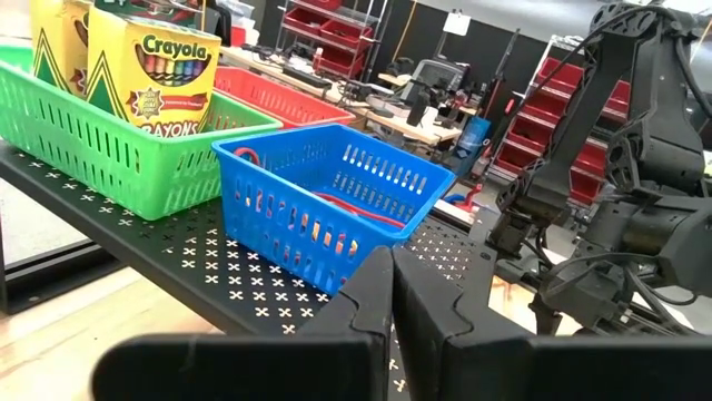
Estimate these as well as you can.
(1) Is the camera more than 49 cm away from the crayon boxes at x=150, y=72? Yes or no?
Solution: no
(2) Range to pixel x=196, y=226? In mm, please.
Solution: It's about 214 mm away.
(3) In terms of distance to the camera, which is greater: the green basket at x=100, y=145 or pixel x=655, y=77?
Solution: Pixel x=655, y=77 is further away.
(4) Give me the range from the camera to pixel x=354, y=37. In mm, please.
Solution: Pixel x=354, y=37 sits about 4438 mm away.
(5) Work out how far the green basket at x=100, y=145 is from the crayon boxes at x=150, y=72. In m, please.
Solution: I get 0.053 m.
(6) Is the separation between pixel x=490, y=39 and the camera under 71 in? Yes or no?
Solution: no
